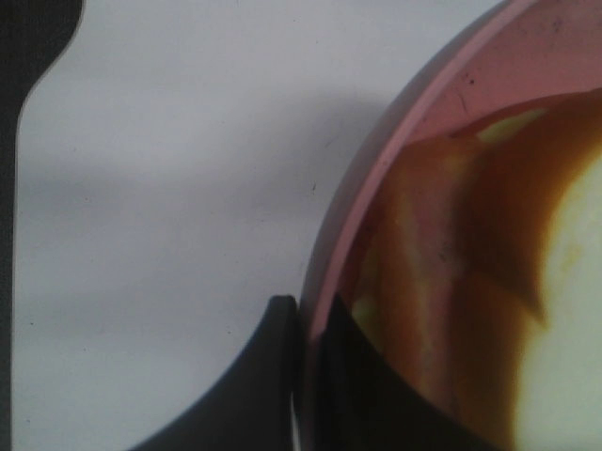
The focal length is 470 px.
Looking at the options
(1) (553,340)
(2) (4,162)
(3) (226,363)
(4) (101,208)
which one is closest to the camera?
(1) (553,340)

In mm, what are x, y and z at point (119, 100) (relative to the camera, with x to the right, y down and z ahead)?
(-90, -54, 235)

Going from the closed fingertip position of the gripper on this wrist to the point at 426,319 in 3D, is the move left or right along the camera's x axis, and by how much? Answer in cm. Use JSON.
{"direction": "right", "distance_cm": 3.2}

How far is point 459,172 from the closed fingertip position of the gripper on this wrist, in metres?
0.057

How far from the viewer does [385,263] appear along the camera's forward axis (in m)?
0.120

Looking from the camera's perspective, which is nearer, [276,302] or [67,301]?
[276,302]

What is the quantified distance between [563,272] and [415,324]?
0.119ft

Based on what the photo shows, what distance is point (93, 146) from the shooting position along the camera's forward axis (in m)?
0.236

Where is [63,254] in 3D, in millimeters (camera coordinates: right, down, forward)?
(-123, 24, 245)

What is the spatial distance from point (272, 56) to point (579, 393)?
21.5 cm

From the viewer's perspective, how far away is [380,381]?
78 millimetres

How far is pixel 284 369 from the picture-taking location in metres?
0.083

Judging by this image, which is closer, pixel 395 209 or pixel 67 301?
pixel 395 209

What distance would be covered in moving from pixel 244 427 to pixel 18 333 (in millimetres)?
233

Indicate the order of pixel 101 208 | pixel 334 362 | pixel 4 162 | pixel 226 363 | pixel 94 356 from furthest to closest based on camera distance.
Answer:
pixel 226 363, pixel 94 356, pixel 101 208, pixel 4 162, pixel 334 362

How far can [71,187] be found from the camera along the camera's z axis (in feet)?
0.778

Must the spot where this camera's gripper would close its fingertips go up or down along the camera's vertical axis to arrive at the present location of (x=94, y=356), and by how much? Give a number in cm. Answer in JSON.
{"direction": "down", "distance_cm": 5.3}

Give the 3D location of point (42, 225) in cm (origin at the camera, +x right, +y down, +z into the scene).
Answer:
(-12.9, 0.9, 23.7)

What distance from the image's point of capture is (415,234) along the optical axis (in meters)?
0.120

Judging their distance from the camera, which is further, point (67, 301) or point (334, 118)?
point (334, 118)

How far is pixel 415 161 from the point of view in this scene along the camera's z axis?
0.120m

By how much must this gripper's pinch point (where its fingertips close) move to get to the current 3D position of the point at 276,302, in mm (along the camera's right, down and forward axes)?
(-6, -9, -10)

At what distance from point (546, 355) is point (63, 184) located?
220 mm

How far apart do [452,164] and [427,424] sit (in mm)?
72

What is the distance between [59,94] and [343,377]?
0.670 feet

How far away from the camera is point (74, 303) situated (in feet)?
0.837

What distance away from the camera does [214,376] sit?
0.312m
